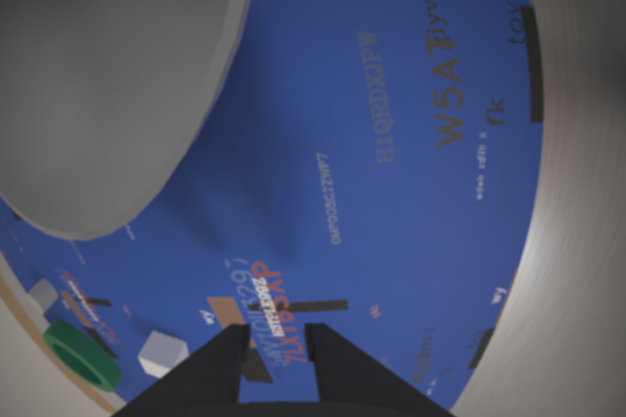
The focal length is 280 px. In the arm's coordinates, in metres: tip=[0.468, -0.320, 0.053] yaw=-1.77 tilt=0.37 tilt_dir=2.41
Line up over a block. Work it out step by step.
Block: at (162, 353)
Spot straight below the gripper: (288, 283)
Error right in the picture ≈ -0.085 m
Error up in the picture ≈ -0.068 m
Picture right, in the arm's axes = (cos(yaw), sin(yaw)) = (cos(-1.77), sin(-1.77)) = (-0.198, -0.980)
Picture up, in the arm's axes = (-sin(yaw), cos(yaw)) = (0.980, -0.198)
Move = error right · picture right + error up · picture up = -0.085 · (-0.198, -0.980) + (-0.068) · (0.980, -0.198) = (-0.050, 0.097) m
New position = tip + move = (0.468, -0.320) + (-0.050, 0.097) = (0.418, -0.223) m
Distance to move = √((-0.050)² + 0.097²) = 0.109 m
Lined up to begin with (within 0.02 m)? 0.109 ≥ 0.02, so no
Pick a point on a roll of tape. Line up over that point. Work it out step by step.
Roll of tape: at (85, 353)
Spot straight below the gripper: (288, 283)
Error right in the picture ≈ -0.205 m
Error up in the picture ≈ -0.128 m
Picture right, in the arm's axes = (cos(yaw), sin(yaw)) = (cos(-1.77), sin(-1.77)) = (-0.198, -0.980)
Picture up, in the arm's axes = (-sin(yaw), cos(yaw)) = (0.980, -0.198)
Move = error right · picture right + error up · picture up = -0.205 · (-0.198, -0.980) + (-0.128) · (0.980, -0.198) = (-0.085, 0.226) m
New position = tip + move = (0.468, -0.320) + (-0.085, 0.226) = (0.383, -0.094) m
Distance to move = √((-0.085)² + 0.226²) = 0.241 m
Lined up to begin with (within 0.02 m)? 0.241 ≥ 0.02, so no
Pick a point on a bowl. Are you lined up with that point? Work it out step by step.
Bowl: at (95, 74)
Spot straight below the gripper: (288, 283)
Error right in the picture ≈ -0.086 m
Error up in the picture ≈ 0.103 m
Picture right, in the arm's axes = (cos(yaw), sin(yaw)) = (cos(-1.77), sin(-1.77)) = (-0.198, -0.980)
Picture up, in the arm's axes = (-sin(yaw), cos(yaw)) = (0.980, -0.198)
Move = error right · picture right + error up · picture up = -0.086 · (-0.198, -0.980) + 0.103 · (0.980, -0.198) = (0.118, 0.064) m
New position = tip + move = (0.468, -0.320) + (0.118, 0.064) = (0.586, -0.256) m
Distance to move = √(0.118² + 0.064²) = 0.134 m
Lined up (within 0.02 m)? 0.134 ≥ 0.02, so no
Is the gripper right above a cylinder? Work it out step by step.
Cylinder: at (42, 296)
Spot straight below the gripper: (288, 283)
Error right in the picture ≈ -0.221 m
Error up in the picture ≈ -0.054 m
Picture right, in the arm's axes = (cos(yaw), sin(yaw)) = (cos(-1.77), sin(-1.77)) = (-0.198, -0.980)
Picture up, in the arm's axes = (-sin(yaw), cos(yaw)) = (0.980, -0.198)
Move = error right · picture right + error up · picture up = -0.221 · (-0.198, -0.980) + (-0.054) · (0.980, -0.198) = (-0.009, 0.227) m
New position = tip + move = (0.468, -0.320) + (-0.009, 0.227) = (0.459, -0.093) m
Distance to move = √((-0.009)² + 0.227²) = 0.227 m
Lined up (within 0.02 m)? 0.227 ≥ 0.02, so no
